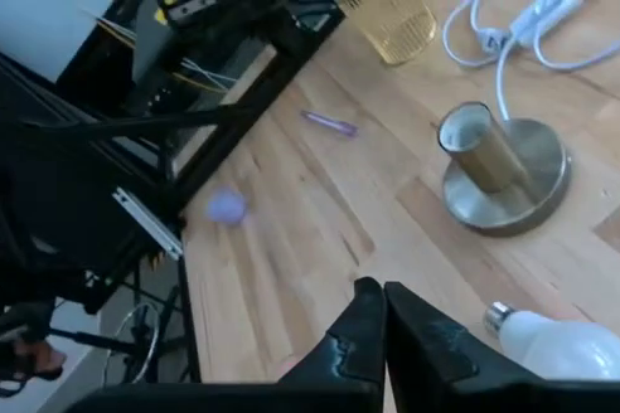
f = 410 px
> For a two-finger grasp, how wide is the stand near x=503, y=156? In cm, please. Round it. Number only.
9
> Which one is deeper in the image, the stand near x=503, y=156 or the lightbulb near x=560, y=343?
stand
